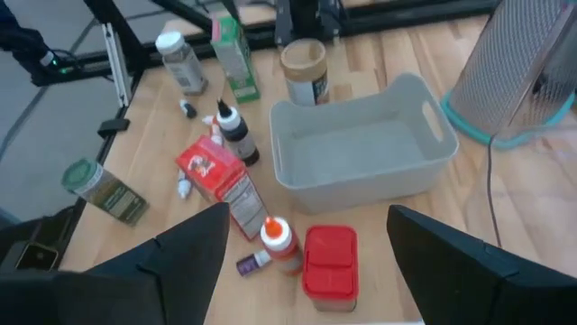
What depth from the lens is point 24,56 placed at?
2.004 feet

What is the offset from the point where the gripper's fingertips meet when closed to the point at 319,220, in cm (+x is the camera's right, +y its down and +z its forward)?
(3.1, 5.2, 25.8)

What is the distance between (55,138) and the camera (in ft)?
5.923

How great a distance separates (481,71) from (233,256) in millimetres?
372

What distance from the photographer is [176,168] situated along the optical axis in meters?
0.463

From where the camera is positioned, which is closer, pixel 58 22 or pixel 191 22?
pixel 191 22

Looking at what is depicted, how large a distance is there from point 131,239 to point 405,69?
19.52 inches

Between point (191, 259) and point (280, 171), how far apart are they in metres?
0.268

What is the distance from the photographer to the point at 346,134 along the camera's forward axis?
1.398 feet

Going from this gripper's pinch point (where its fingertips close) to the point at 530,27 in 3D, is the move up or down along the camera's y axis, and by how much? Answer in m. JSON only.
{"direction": "up", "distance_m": 0.150}

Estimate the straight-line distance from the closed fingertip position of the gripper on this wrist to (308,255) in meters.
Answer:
0.169

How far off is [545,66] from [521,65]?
21 mm

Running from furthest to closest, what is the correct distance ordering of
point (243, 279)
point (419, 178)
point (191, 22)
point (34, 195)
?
point (34, 195) → point (191, 22) → point (243, 279) → point (419, 178)

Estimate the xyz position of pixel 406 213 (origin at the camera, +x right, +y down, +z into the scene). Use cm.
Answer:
(3.9, 1.6, 9.4)

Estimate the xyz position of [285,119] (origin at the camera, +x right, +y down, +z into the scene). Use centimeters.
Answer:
(-0.1, -6.1, 40.5)

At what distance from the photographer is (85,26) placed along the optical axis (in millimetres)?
2628

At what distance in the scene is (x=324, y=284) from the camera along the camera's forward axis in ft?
0.814

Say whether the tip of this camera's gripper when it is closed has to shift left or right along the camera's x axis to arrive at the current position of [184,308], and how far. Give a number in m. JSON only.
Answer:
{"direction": "left", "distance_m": 0.036}

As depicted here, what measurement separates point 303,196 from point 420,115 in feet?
0.600

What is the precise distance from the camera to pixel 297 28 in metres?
0.561

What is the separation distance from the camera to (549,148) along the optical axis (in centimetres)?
36.1

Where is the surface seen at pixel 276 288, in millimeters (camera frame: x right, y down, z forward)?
(-11, 141, 332)

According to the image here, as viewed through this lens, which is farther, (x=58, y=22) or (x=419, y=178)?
(x=58, y=22)

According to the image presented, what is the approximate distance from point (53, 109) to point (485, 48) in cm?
247.6

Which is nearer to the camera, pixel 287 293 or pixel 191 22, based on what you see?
pixel 287 293

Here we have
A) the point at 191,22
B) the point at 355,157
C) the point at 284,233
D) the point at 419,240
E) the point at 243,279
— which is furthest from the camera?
the point at 191,22

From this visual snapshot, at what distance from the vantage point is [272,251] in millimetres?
273
